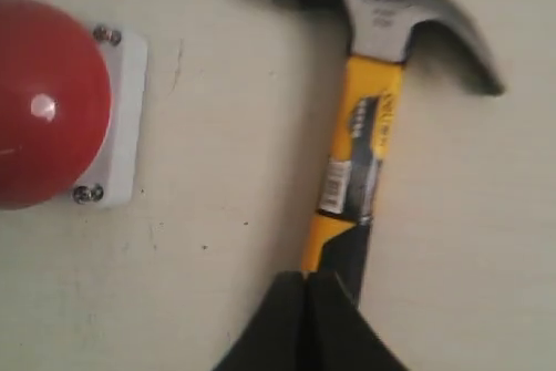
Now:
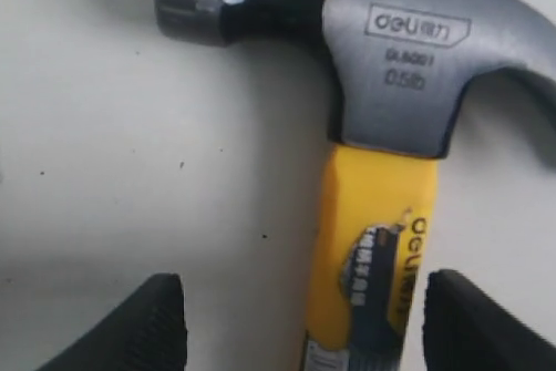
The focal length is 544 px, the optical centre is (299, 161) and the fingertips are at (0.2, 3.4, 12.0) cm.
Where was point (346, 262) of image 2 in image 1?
[351, 115]
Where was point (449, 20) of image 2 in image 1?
out of view
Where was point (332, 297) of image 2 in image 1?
[343, 133]
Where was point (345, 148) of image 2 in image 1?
[353, 57]
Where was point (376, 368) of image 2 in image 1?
[363, 174]
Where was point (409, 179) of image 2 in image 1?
[384, 73]
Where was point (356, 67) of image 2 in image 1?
[358, 16]
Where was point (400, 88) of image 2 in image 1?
[380, 27]
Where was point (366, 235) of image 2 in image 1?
[361, 100]
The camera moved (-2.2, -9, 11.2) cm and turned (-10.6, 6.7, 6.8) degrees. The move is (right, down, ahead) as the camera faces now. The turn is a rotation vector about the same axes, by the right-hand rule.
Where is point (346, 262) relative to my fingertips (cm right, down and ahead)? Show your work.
Match in image 1: (351, 115)
Lens distortion: small
Without the rotation = (351, 115) rotated by (10.6, -6.7, -6.8) degrees = (276, 9)
Shift in y = 9 - 262 = -253 px
Pixels from centre = 9 - 161 = -152 px
Depth = (focal length × move down - pixels from centre × move ahead) / shift = (544 × (-9) - (-152) × 11.2) / (-253) = (-4896 - (-1702.4)) / (-253) = -3193.6 / (-253) = 12.6 cm
Right of the camera = (x - centre x) × depth / focal length = (346 - 299) × 12.6 / 544 = 1.1 cm
Down from the camera = (y - centre y) × depth / focal length = (262 - 161) × 12.6 / 544 = 2.3 cm
Offset = (right, down, depth) - fingertips = (1.1, 2.3, 12.6) - (0.2, 3.4, 12.0) = (0.9, -1.1, 0.6) cm
Between the fingers? maybe
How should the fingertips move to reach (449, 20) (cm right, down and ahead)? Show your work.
Match in image 1: out of view, so can't triangulate
Depth by eye ≈ 10.9 cm
Right of the camera = (x - centre x) × depth / focal length = (449 - 299) × 10.9 / 544 = 3.0 cm
Down from the camera = (y - centre y) × depth / focal length = (20 - 161) × 10.9 / 544 = -2.8 cm
Offset = (right, down, depth) - fingertips = (3.0, -2.8, 10.9) - (0.2, 3.4, 12.0) = (2.8, -6.2, -1.1) cm
Between the fingers? no
